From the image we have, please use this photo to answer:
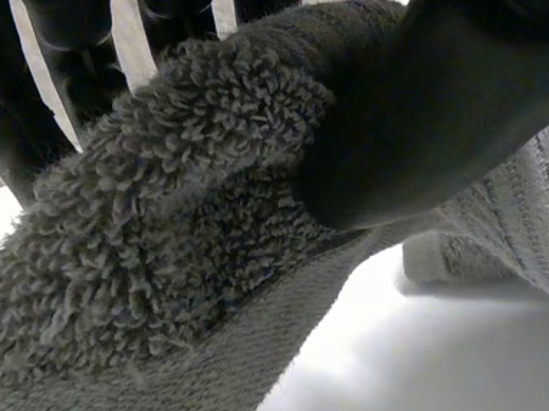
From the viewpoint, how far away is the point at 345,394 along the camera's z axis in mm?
261

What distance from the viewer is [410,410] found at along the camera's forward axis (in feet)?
0.805

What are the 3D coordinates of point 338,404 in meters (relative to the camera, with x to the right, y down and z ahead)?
(0.030, 0.093, 0.257)

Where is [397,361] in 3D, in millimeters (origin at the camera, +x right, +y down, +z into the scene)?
(59, 75, 269)

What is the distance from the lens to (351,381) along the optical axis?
26.6 cm

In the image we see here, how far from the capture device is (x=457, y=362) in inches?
10.21

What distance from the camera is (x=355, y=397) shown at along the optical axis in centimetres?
25.8

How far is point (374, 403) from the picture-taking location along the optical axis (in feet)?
0.829

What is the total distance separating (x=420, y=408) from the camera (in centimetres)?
24.5

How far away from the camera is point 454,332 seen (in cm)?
27.4

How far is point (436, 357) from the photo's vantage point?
0.868ft
